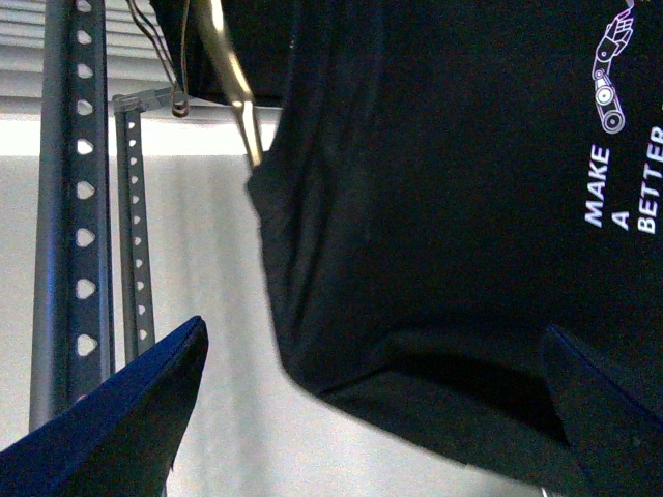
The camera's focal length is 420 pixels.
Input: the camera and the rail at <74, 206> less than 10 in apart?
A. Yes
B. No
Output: B
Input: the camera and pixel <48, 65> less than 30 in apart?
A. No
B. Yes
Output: B
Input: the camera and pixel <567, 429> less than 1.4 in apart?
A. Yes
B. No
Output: B
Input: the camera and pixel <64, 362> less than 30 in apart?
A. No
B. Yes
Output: B
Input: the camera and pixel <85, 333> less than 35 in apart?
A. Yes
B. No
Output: A
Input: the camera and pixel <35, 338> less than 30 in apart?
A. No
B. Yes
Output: B
